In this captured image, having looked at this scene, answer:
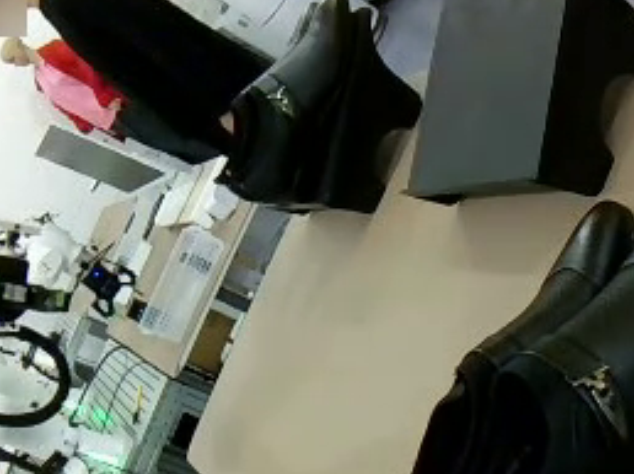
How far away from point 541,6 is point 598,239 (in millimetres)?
218

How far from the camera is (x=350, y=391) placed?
0.89 meters

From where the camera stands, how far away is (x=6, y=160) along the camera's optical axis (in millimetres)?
4852

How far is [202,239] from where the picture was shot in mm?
2291

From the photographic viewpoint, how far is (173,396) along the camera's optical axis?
2.14 meters

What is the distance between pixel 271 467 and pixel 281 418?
61 millimetres

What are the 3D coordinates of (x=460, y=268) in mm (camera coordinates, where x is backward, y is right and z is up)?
(-807, 130, -28)

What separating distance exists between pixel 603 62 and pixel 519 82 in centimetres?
6.9

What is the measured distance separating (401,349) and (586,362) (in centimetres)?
37.0

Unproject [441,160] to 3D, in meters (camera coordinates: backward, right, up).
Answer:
(-0.786, 0.108, 0.069)

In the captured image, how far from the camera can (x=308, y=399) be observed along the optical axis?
968 millimetres

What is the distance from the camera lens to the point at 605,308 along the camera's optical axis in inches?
19.75

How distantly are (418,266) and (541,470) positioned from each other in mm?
432

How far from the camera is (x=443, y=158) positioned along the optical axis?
2.583ft

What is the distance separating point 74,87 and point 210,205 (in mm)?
2919

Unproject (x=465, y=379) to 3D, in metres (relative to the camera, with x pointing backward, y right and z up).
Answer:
(-0.545, 0.092, -0.088)

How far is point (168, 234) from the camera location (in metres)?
2.64

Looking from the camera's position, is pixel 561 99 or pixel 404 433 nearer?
pixel 561 99

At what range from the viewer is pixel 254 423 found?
1.07m
